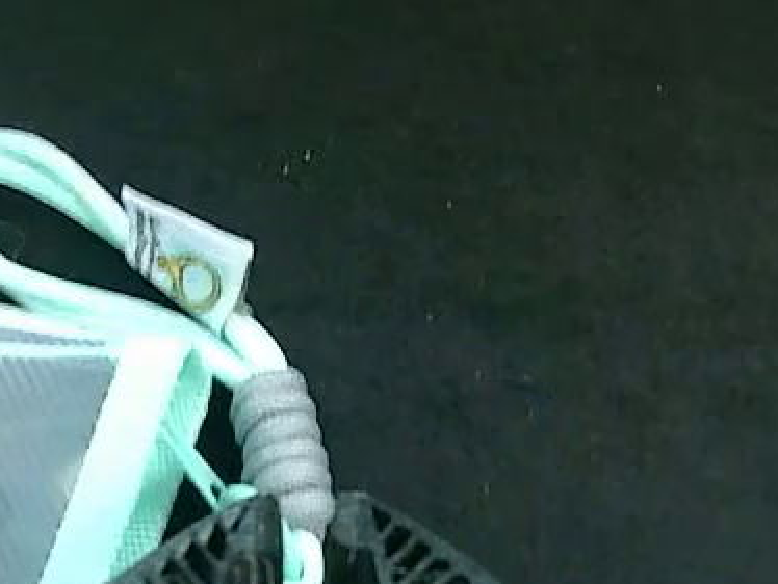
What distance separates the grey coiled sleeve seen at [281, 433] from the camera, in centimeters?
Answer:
around 16.5 centimeters
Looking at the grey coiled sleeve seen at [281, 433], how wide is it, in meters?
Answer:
around 0.015 meters
